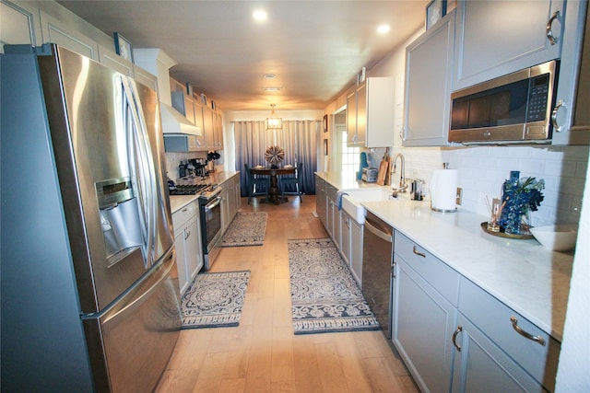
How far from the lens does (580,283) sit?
1.38 feet

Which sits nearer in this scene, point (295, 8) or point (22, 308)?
point (22, 308)

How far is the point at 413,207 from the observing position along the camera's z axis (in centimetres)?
211

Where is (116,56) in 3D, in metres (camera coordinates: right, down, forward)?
(-1.39, -1.09, 2.12)

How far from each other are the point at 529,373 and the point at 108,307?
5.00 ft

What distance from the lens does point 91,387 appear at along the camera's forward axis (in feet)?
3.82

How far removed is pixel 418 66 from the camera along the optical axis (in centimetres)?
192

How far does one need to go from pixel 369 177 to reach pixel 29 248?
330 centimetres

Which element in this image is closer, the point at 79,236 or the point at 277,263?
the point at 79,236

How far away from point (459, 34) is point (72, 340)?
2353mm

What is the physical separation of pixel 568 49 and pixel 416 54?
1177 mm

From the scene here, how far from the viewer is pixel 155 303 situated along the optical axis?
60.9 inches

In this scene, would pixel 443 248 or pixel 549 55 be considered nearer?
pixel 549 55

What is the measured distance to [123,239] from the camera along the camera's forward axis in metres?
1.29

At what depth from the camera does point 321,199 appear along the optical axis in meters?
4.60

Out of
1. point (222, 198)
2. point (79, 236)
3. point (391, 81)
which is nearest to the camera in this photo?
point (79, 236)

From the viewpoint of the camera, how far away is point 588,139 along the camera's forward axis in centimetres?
82

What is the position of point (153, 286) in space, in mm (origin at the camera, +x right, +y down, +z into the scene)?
(-779, 498, 1499)

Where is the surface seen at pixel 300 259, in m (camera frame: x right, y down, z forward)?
(0.06, 0.77, 3.36)

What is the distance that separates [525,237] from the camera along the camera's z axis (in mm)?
1308

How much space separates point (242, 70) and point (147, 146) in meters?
2.65

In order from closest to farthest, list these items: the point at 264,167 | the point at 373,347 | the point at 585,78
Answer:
the point at 585,78
the point at 373,347
the point at 264,167

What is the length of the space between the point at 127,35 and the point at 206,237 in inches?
82.0
